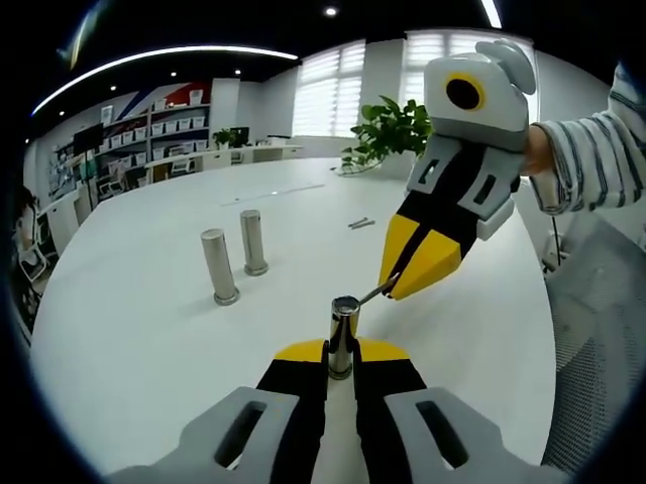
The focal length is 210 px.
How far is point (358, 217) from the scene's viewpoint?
1.256 feet

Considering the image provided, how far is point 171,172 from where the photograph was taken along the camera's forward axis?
10.474 ft

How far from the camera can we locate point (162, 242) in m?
0.24

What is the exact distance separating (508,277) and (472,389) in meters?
0.21

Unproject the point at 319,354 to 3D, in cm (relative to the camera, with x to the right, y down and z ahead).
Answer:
(-0.8, 4.9, 8.8)

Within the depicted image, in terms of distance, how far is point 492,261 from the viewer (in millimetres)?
279

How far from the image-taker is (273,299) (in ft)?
0.60

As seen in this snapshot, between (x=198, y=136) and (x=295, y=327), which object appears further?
(x=198, y=136)

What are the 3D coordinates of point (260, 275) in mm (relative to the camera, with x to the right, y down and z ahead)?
(-79, 31, 211)

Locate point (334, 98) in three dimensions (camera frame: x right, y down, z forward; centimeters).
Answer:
(-4.8, -248.4, 298.5)

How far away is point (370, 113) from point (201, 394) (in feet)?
3.20

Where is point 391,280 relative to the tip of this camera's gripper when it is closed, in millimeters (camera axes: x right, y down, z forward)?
(28, -38, 6)

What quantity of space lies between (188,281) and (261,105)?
5.87 meters

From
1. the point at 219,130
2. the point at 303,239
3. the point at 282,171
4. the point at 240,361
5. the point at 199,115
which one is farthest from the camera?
the point at 219,130

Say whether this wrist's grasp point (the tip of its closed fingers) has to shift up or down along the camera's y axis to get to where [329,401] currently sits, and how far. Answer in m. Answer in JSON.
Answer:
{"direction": "down", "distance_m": 0.037}

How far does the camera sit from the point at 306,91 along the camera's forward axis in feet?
11.00

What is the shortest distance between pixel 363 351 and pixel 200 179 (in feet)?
2.63

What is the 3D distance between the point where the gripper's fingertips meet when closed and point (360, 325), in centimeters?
5.4

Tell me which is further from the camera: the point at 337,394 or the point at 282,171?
the point at 282,171

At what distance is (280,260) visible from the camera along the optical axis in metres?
0.24

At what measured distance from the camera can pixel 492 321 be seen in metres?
0.17

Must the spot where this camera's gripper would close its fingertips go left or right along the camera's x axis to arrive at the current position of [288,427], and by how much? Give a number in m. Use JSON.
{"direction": "left", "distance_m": 0.018}

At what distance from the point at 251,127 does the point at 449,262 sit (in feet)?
19.23

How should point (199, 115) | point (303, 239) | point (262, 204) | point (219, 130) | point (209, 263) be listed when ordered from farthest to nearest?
point (219, 130) → point (199, 115) → point (262, 204) → point (303, 239) → point (209, 263)

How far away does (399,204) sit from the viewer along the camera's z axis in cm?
48.8

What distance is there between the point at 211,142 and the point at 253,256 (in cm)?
516.4

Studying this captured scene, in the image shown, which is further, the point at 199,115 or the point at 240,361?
the point at 199,115
